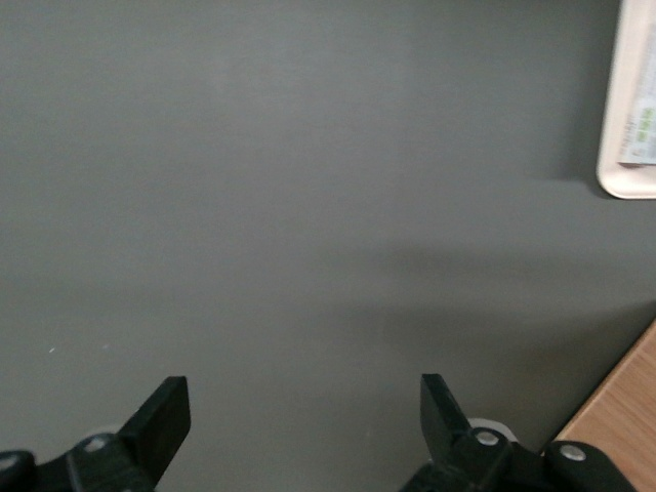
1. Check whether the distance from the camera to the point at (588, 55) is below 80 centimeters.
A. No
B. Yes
B
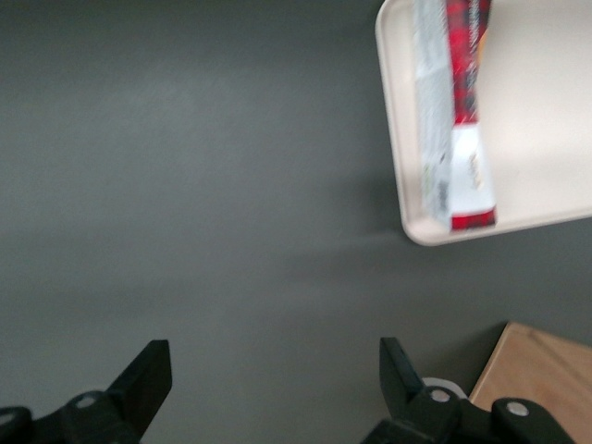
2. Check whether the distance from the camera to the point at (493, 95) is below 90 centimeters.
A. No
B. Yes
B
